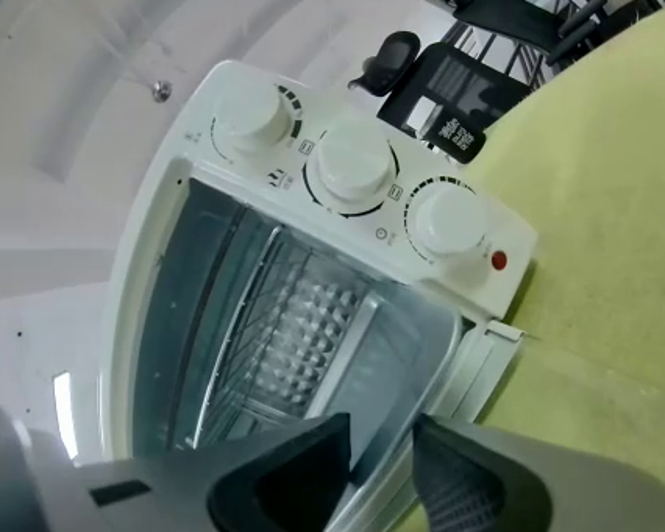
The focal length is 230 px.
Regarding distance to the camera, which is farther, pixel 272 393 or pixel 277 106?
pixel 272 393

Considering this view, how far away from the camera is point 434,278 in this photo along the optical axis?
0.436ft

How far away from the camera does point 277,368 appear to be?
0.402m

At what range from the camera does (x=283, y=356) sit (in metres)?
0.402

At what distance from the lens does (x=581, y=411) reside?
6.3 centimetres

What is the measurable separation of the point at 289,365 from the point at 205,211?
1.037 feet

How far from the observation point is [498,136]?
352 mm

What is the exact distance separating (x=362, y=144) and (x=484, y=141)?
458mm

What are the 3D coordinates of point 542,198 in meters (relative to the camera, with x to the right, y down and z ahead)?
(0.197, -0.074, 0.172)

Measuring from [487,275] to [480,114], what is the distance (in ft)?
2.955

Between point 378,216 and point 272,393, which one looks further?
point 272,393

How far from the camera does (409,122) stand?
47.4cm

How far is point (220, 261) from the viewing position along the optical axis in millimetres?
212

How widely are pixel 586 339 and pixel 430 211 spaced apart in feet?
0.386

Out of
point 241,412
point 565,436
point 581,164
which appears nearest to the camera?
point 565,436

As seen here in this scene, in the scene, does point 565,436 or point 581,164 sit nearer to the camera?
point 565,436

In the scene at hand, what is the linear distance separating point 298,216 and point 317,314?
283 millimetres

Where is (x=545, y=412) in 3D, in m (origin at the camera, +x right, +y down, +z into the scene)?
(0.117, 0.081, 0.082)

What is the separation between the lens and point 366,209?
13.3 centimetres

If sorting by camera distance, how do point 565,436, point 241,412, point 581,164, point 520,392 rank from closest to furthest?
point 565,436 → point 520,392 → point 581,164 → point 241,412

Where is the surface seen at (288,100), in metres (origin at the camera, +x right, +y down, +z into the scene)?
(-0.030, -0.100, 0.133)

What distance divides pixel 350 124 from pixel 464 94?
947 mm

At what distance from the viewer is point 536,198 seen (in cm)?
18.2
